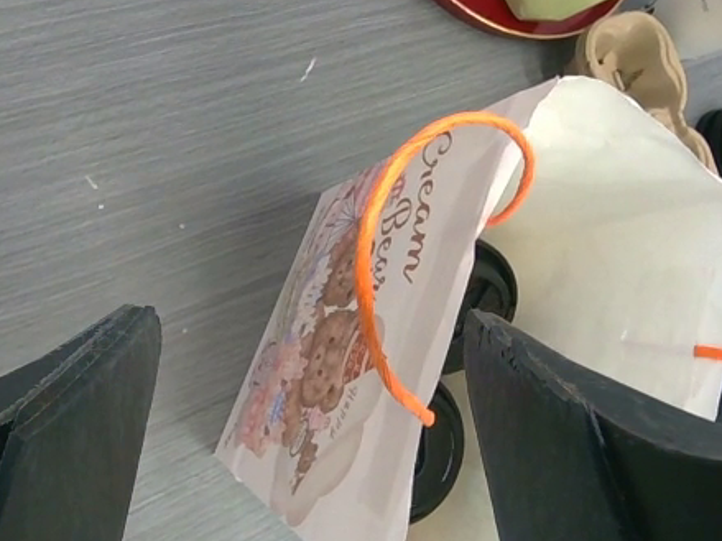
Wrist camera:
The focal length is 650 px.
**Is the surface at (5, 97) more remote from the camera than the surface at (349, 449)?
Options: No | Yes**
Yes

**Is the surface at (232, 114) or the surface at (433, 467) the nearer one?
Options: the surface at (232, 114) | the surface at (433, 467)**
the surface at (433, 467)

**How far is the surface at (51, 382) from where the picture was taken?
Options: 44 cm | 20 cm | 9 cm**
9 cm

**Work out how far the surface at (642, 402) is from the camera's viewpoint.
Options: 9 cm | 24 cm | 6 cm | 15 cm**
9 cm

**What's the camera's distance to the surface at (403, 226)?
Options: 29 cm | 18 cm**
29 cm

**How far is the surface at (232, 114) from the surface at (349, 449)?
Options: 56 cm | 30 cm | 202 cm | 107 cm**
30 cm

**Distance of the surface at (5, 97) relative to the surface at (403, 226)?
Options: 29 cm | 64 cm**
29 cm

